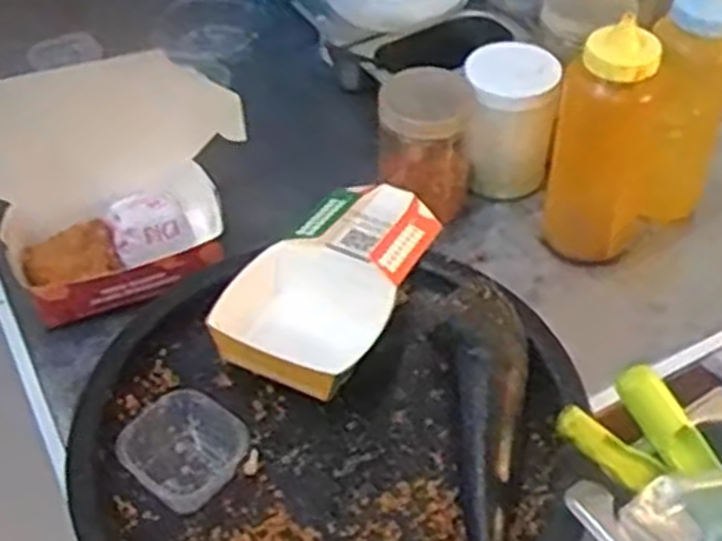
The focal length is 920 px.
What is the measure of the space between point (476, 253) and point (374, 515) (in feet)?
1.030

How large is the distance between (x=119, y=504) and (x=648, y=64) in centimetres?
51.2

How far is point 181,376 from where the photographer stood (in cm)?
70.3

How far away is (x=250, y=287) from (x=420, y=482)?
0.638 ft

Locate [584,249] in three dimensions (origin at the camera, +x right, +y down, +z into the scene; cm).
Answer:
(20.9, -2.0, 86.4)

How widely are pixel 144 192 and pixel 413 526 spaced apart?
0.388m

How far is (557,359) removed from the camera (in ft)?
2.256

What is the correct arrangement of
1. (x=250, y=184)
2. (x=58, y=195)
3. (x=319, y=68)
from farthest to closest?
(x=319, y=68) > (x=250, y=184) > (x=58, y=195)

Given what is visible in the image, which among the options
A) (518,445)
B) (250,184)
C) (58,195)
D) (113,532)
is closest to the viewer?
(113,532)

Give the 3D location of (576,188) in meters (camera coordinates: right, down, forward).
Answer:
(0.192, -0.073, 0.827)

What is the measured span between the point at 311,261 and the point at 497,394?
17.6cm

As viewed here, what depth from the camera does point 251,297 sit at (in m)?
0.704

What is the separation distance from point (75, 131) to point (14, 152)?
53 mm

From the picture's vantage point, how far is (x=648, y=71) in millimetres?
728

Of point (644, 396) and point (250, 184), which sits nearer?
point (644, 396)

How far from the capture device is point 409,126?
84.4 cm

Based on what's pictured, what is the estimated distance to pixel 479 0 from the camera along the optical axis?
3.152 feet

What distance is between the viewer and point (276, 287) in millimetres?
708

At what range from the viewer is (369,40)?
94.8cm

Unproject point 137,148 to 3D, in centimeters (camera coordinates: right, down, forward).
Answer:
(-19.5, -10.7, 80.6)

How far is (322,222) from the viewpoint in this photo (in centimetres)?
77.3

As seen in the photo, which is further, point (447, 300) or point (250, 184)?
point (250, 184)

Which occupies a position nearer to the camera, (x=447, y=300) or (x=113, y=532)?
(x=113, y=532)
